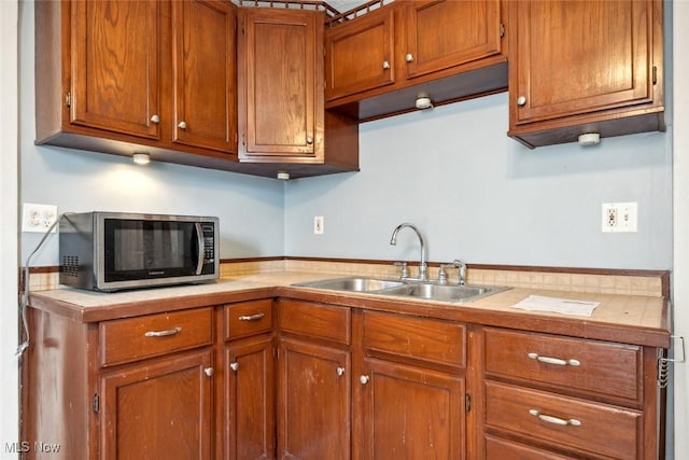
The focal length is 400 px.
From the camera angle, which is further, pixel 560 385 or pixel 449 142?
pixel 449 142

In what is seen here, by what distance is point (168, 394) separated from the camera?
1.44 m

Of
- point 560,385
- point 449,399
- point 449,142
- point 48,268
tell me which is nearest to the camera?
point 560,385

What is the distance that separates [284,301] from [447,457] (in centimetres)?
87

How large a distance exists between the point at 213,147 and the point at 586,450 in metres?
1.82

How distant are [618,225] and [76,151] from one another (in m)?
2.25

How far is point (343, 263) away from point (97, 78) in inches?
58.4

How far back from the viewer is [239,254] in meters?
2.39

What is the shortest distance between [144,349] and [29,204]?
0.80 m

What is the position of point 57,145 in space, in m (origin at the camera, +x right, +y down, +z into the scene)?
(-1.19, -0.35, 1.67)

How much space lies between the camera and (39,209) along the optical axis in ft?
5.32

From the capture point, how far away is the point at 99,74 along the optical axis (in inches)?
60.1

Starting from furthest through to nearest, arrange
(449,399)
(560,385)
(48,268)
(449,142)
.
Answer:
(449,142) → (48,268) → (449,399) → (560,385)

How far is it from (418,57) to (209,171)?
1.26 meters

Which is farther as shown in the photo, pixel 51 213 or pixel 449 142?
pixel 449 142

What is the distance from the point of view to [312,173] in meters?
2.45

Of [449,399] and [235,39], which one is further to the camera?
[235,39]

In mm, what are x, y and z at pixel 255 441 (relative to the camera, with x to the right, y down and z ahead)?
(-378, 897, 1711)

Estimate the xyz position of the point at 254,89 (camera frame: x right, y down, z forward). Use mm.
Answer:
(-451, -703, 2021)

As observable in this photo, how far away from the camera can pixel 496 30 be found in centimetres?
153

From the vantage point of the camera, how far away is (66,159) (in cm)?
171

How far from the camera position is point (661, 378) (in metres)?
1.02

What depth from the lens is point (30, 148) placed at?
161cm
